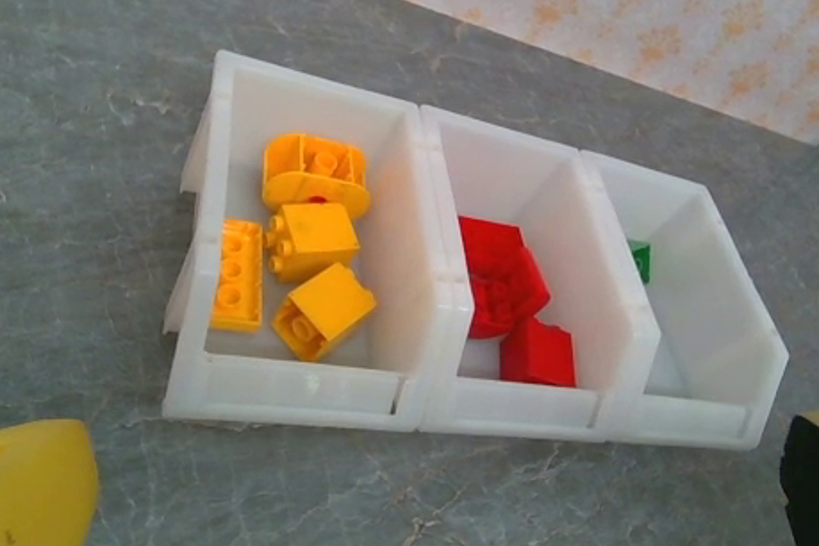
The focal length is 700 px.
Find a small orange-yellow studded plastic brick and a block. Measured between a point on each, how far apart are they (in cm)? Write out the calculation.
Small orange-yellow studded plastic brick: pixel (238, 311), depth ≈ 35.6 cm
Block: pixel (323, 307), depth ≈ 35.5 cm
Gap in the image plane ≈ 4.4 cm
Depth gap = 35.6 − 35.5 = 0.1 cm
Total distance = √(gap in the image plane² + depth gap²) = √(4.4² + 0.1²) = 4.4 cm
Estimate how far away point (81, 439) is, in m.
0.09
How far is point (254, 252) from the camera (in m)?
0.38
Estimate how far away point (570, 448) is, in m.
0.41
